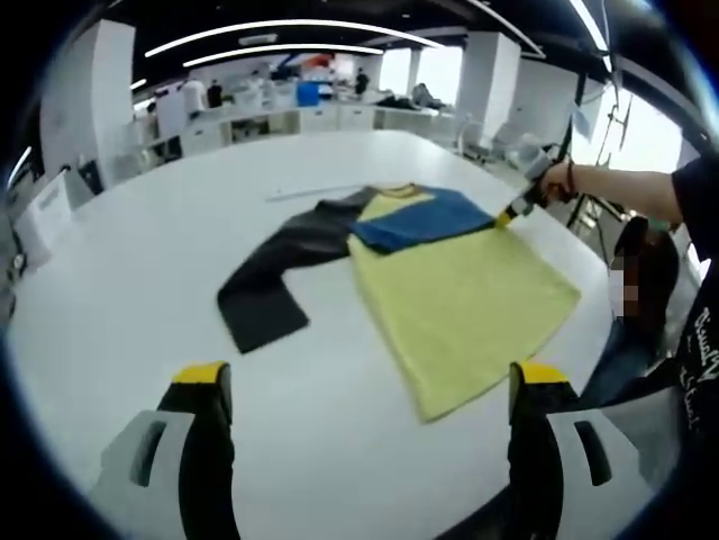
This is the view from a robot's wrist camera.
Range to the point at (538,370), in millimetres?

79 mm.

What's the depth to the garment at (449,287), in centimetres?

30.5 cm.

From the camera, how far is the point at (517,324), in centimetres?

26.5 cm.

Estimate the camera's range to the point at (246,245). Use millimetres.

332 mm.

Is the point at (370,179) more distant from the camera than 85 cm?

No.

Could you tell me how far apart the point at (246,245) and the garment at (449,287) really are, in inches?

11.9 in.

